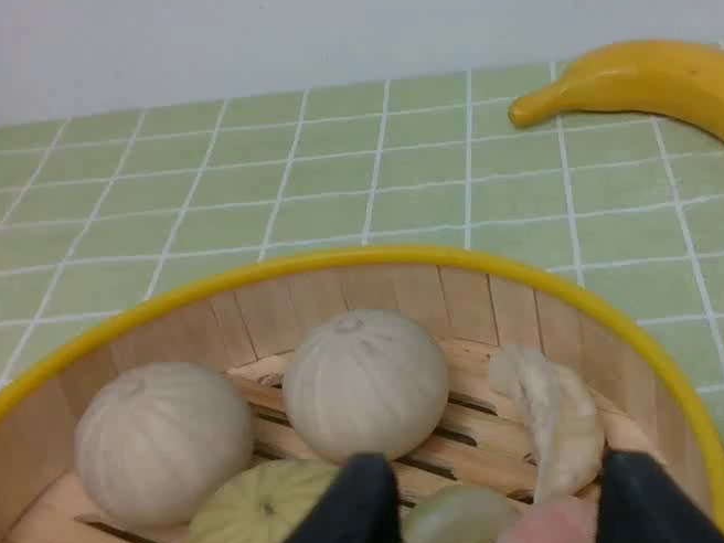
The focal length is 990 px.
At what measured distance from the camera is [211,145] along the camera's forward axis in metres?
0.535

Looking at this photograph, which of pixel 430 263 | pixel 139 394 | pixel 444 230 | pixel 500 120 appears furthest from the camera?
pixel 500 120

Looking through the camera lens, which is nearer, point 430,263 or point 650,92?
point 430,263

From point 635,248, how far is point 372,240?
0.376 feet

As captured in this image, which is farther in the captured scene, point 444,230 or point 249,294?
point 444,230

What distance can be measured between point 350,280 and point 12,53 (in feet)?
0.977

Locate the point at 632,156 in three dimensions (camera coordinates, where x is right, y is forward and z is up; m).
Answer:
(0.127, 0.459, 0.055)

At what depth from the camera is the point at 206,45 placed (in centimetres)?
55.1

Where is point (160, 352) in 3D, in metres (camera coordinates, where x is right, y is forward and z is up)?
(-0.068, 0.348, -0.028)

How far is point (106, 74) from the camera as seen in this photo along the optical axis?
565 millimetres

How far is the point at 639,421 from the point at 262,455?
4.74 inches

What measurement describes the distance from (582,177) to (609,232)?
0.046 metres

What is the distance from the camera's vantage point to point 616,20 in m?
0.528

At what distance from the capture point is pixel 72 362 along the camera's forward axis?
32.9 cm

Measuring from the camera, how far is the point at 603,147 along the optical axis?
47.0 cm

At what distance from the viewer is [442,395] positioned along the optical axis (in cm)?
30.8

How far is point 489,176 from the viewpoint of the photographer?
467 millimetres

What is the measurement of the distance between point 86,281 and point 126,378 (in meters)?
0.156

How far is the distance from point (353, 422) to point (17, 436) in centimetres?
10.6

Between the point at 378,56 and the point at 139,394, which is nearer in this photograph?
the point at 139,394

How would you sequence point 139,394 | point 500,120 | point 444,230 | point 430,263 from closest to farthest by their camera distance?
point 139,394, point 430,263, point 444,230, point 500,120

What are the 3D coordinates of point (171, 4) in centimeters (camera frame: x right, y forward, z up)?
(-9.8, 53.7, 13.9)

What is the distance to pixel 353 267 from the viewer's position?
35.1 cm
